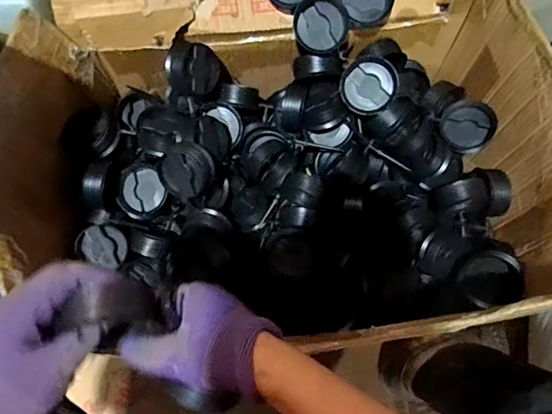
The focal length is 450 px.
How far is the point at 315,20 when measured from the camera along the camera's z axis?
61.7cm

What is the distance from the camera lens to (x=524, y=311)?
42.9 cm

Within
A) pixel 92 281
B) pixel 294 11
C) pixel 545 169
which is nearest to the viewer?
pixel 92 281

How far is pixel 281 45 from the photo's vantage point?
0.664 meters

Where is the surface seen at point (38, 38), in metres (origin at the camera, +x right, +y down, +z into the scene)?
(-0.307, -0.217, 0.583)

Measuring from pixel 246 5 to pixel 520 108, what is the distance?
38.8cm

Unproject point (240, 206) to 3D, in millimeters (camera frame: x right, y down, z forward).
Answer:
(-58, -1, 724)

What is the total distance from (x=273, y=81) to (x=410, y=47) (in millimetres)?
217

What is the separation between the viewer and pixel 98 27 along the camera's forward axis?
0.612 m

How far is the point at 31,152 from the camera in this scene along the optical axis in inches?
23.61

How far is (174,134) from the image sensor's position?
63.5cm

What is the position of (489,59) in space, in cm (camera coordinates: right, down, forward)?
(29.5, -20.3, 62.4)

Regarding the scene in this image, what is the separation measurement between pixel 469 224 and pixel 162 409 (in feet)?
1.837

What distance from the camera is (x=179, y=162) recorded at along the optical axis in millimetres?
605

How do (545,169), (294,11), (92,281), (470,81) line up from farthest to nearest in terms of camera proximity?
(470,81)
(294,11)
(545,169)
(92,281)

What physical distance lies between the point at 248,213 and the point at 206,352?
0.405 metres

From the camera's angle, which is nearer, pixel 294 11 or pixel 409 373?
pixel 294 11

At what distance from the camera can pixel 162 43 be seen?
0.634m

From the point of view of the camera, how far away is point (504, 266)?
22.73 inches

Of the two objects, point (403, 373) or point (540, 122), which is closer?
point (540, 122)

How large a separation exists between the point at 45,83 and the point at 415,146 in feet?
1.688

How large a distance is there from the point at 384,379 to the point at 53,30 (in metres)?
0.710

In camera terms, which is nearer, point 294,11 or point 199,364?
point 199,364
